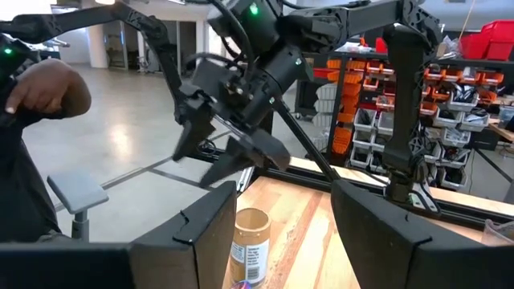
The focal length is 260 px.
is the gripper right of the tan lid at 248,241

yes

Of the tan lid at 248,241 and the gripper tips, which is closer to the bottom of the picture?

The tan lid at 248,241 is nearer the bottom of the picture than the gripper tips.

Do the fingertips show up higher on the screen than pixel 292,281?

Yes.

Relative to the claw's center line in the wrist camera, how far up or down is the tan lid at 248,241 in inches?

Estimate: 7.7in down.

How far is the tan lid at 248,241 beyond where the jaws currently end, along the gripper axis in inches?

7.6in or so.

